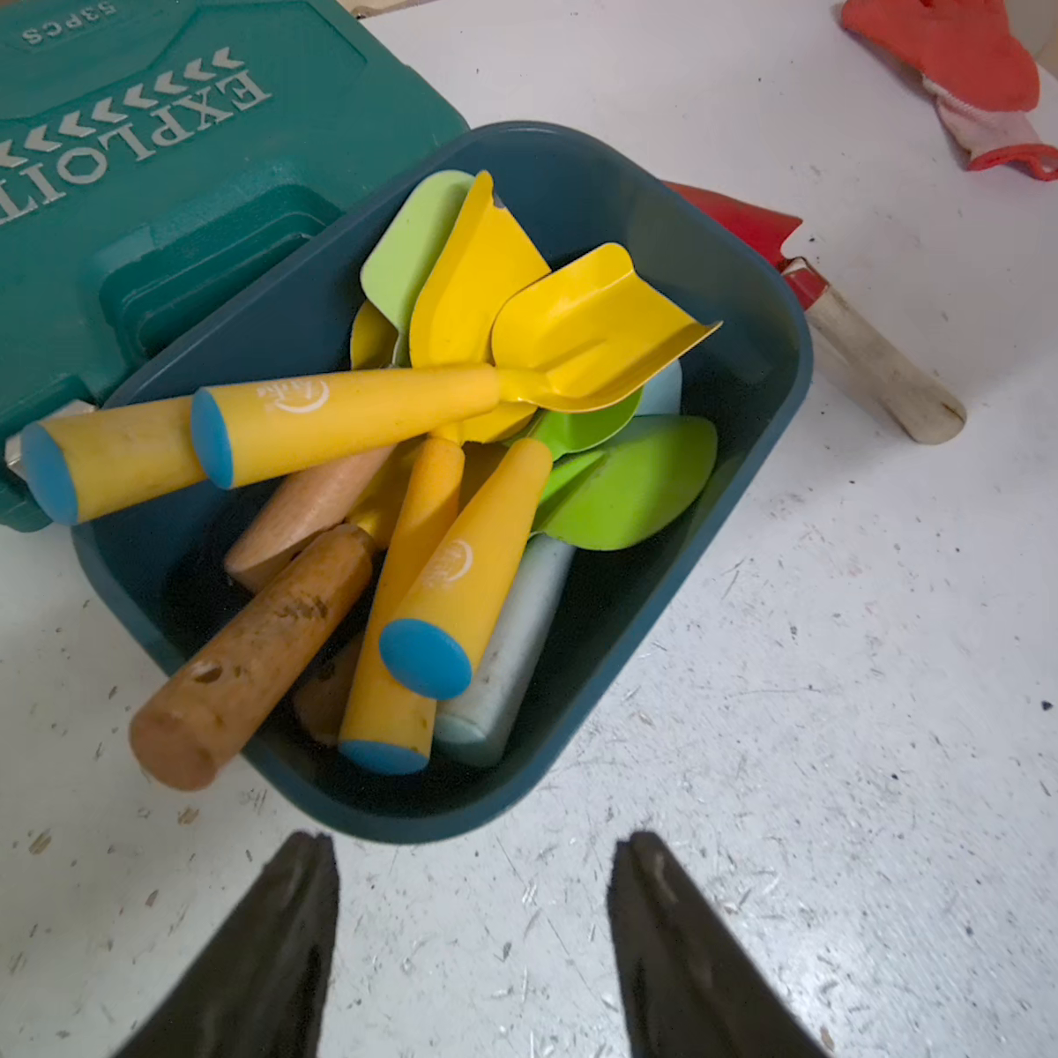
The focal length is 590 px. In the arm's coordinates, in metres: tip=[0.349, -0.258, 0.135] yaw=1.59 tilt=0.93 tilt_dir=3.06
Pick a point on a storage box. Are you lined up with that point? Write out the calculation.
Storage box: pixel (766, 301)
Going straight down, the gripper lands at: (447, 851)
Gap right in the image: about 0.123 m
Gap up in the image: about 0.179 m
Image right, in the arm's axes = (cos(yaw), sin(yaw)) = (cos(1.59), sin(1.59)) = (-0.019, 1.000)
Image up, in the arm's axes = (-sin(yaw), cos(yaw)) = (-1.000, -0.019)
Move = gap right * image right + gap up * image up = 0.123 * (-0.019, 1.000) + 0.179 * (-1.000, -0.019) = (-0.181, 0.120) m
Target = tip + move = (0.349, -0.258) + (-0.181, 0.120) = (0.168, -0.138) m
Length of the move = sqrt((-0.181)^2 + 0.120^2) = 0.217 m
Lined up (within 0.02 m)? 0.217 >= 0.02, so no
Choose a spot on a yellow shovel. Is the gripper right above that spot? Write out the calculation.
Yellow shovel: pixel (584, 330)
Going straight down, the gripper lands at: (447, 851)
Gap right in the image: about 0.059 m
Gap up in the image: about 0.185 m
Image right, in the arm's axes = (cos(yaw), sin(yaw)) = (cos(1.59), sin(1.59)) = (-0.019, 1.000)
Image up, in the arm's axes = (-sin(yaw), cos(yaw)) = (-1.000, -0.019)
Move = gap right * image right + gap up * image up = 0.059 * (-0.019, 1.000) + 0.185 * (-1.000, -0.019) = (-0.186, 0.055) m
Target = tip + move = (0.349, -0.258) + (-0.186, 0.055) = (0.163, -0.203) m
Length of the move = sqrt((-0.186)^2 + 0.055^2) = 0.194 m
Lined up (within 0.02 m)? 0.194 >= 0.02, so no
